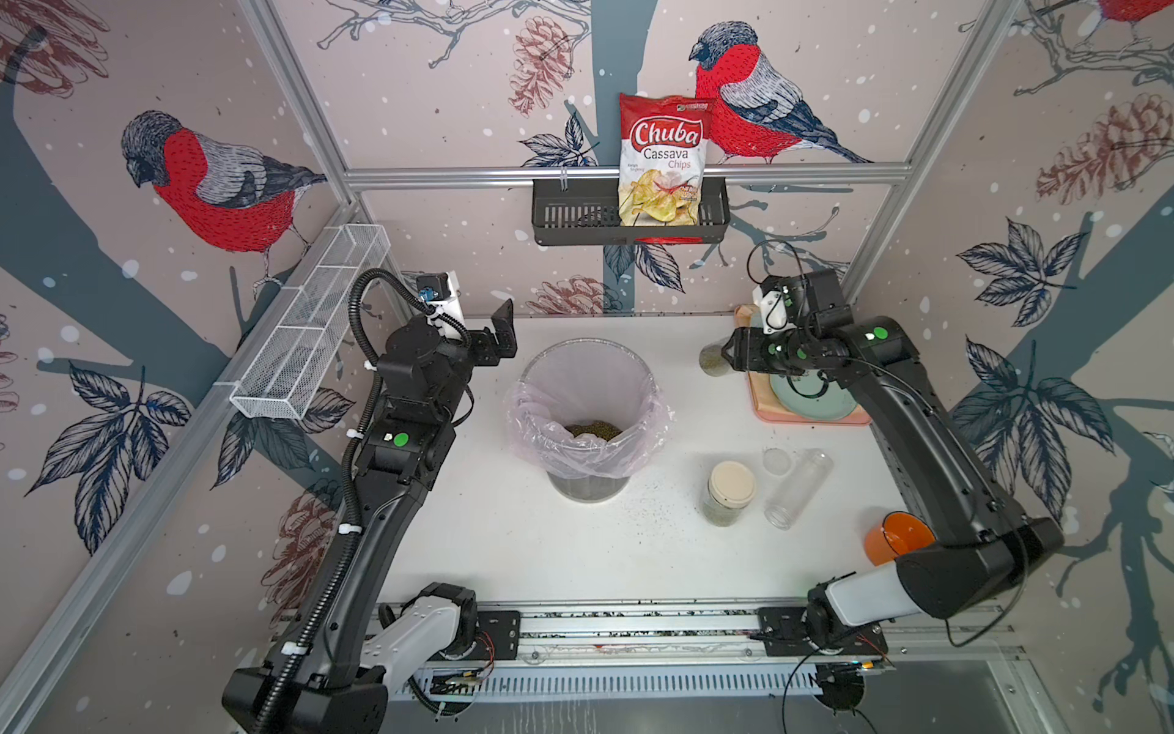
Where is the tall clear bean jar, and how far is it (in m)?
(778, 514), 0.850 m
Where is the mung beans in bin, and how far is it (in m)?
(600, 429), 0.997 m
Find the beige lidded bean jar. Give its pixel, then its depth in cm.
(732, 485), 77.1 cm
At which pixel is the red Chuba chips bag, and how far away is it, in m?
(659, 182), 0.890 m
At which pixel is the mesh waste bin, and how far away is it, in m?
(594, 488), 0.850 m
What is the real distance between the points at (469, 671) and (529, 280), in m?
0.861
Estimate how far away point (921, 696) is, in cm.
70.2
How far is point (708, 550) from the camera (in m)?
0.843
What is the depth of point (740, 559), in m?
0.843
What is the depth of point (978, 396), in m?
0.816
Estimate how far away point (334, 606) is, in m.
0.393
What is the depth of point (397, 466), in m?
0.463
